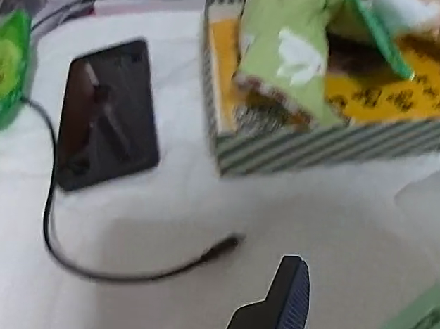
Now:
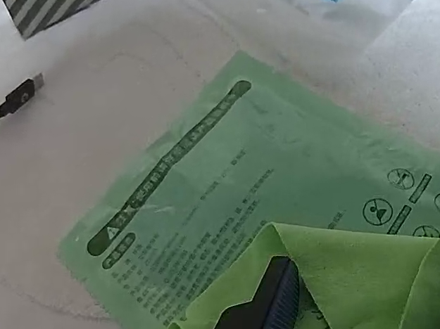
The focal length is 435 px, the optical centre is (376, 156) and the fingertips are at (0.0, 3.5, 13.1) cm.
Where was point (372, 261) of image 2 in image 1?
out of view
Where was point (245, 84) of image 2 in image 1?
[439, 313]
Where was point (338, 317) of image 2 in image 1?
out of view
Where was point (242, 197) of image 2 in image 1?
out of view
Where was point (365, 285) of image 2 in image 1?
out of view
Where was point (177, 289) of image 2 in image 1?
out of view
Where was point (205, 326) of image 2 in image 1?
out of view
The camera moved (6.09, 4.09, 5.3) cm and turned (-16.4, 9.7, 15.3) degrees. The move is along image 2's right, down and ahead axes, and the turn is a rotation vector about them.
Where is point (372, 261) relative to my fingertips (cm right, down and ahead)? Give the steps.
Same point in image 1: out of view, so can't triangulate
Depth by eye ≈ 12.1 cm
Right of the camera = (x - centre x) · depth / focal length = (372 - 376) · 12.1 / 435 = -0.1 cm
Down from the camera = (y - centre y) · depth / focal length = (261 - 156) · 12.1 / 435 = 2.9 cm
Offset = (right, down, depth) - fingertips = (-0.1, 2.9, 12.1) - (0.0, 3.5, 13.1) = (-0.1, -0.6, -1.0) cm
Would closing now pinch that exact spot? yes
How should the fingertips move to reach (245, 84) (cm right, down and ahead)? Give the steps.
Same point in image 1: (439, 313)
Lens distortion: too large to triangulate
Depth by eye ≈ 17.3 cm
Right of the camera ≈ -5.5 cm
Down from the camera ≈ -3.0 cm
Offset = (right, down, depth) - fingertips = (-5.5, -3.0, 17.3) - (0.0, 3.5, 13.1) = (-5.5, -6.5, 4.2) cm
Would closing now pinch that exact spot? no
